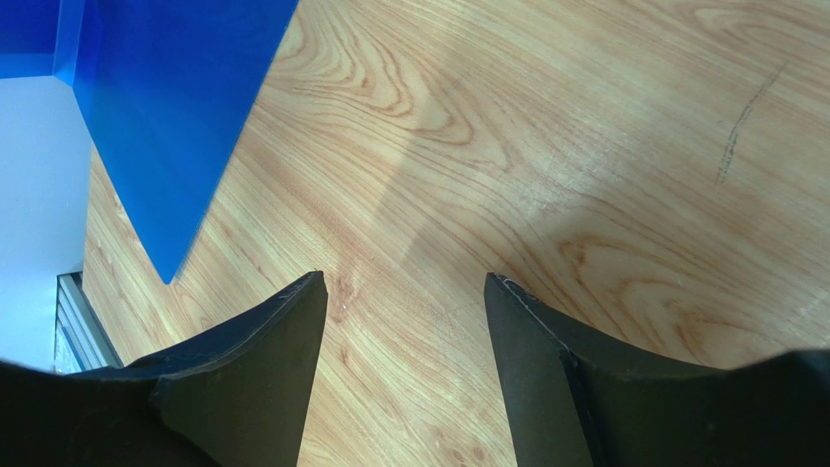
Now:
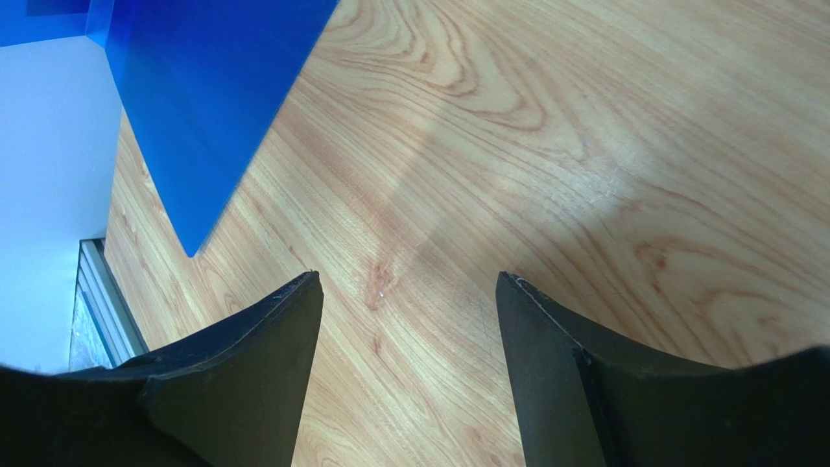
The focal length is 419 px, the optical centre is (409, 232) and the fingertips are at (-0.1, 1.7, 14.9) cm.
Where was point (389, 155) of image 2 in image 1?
[341, 175]
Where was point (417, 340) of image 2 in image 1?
[380, 348]
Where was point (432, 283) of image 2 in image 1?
[388, 292]
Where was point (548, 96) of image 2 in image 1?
[473, 113]
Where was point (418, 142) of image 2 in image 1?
[365, 161]
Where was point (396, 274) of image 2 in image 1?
[356, 286]
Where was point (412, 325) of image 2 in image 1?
[374, 334]
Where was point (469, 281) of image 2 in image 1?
[420, 287]
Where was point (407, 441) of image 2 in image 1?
[379, 446]
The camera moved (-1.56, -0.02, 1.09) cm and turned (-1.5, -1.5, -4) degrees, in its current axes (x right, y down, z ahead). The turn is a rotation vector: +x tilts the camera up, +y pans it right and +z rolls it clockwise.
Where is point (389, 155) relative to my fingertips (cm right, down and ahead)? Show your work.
Match in image 1: (341, 175)
Lens distortion: small
Corrected for the turn = (341, 175) rotated by (1.5, 1.5, 4) degrees = (356, 160)
Shift in x = 356 - 389 = -33 px
Pixels from centre = 356 - 409 = -53 px
Depth = (focal length · move right - pixels from centre · move ahead) / shift = (419 · (-1.56) - (-53) · 1.09) / (-33) = (-653.64 - (-57.77)) / (-33) = -595.87 / (-33) = 18.1 cm
Right of the camera = (x - centre x) · depth / focal length = (389 - 409) · 18.1 / 419 = -0.9 cm
Down from the camera = (y - centre y) · depth / focal length = (155 - 232) · 18.1 / 419 = -3.3 cm
From the fingertips = (right, down, depth) - fingertips = (-0.9, -3.3, 18.1) - (-0.1, 1.7, 14.9) = (-0.8, -5.0, 3.2) cm
Between the fingers? no
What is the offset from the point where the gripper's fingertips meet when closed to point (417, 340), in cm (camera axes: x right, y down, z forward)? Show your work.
Match in image 1: (380, 348)
Lens distortion: small
Corrected for the turn = (380, 348) rotated by (1.5, 1.5, 4) degrees = (384, 334)
Shift in x = 384 - 417 = -33 px
Pixels from centre = 384 - 409 = -25 px
Depth = (focal length · move right - pixels from centre · move ahead) / shift = (419 · (-1.56) - (-25) · 1.09) / (-33) = (-653.64 - (-27.25)) / (-33) = -626.39 / (-33) = 19.0 cm
Right of the camera = (x - centre x) · depth / focal length = (417 - 409) · 19.0 / 419 = 0.4 cm
Down from the camera = (y - centre y) · depth / focal length = (340 - 232) · 19.0 / 419 = 4.9 cm
From the fingertips = (right, down, depth) - fingertips = (0.4, 4.9, 19.0) - (-0.1, 1.7, 14.9) = (0.5, 3.2, 4.1) cm
Between the fingers? no
